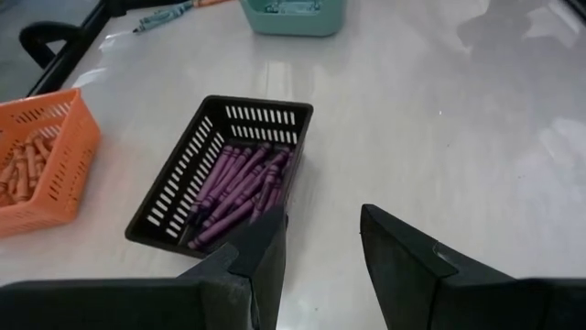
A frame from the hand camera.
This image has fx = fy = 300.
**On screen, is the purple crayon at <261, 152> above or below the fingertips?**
Above

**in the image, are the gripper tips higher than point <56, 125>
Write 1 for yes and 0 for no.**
0

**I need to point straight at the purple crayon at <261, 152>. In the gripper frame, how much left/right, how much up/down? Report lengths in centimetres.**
4.7 centimetres left, then 3.6 centimetres down

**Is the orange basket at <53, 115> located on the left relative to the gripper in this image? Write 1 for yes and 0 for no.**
1

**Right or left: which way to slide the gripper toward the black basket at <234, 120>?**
Left

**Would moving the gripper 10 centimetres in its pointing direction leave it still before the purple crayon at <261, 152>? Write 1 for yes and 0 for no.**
1

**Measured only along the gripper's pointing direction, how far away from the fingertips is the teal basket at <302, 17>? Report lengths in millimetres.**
364 millimetres

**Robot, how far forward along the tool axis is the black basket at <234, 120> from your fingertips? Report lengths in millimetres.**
217 millimetres

